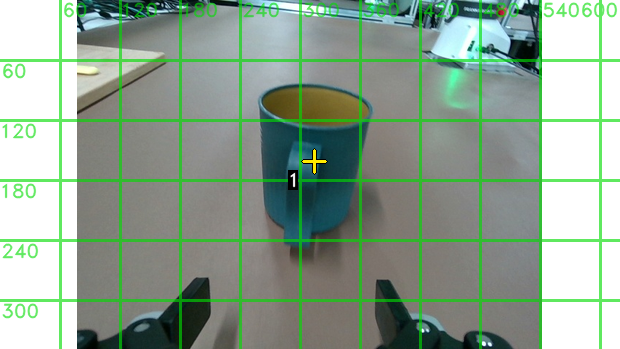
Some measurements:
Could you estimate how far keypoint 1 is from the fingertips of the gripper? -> Around 2.9 in to keypoint 1.
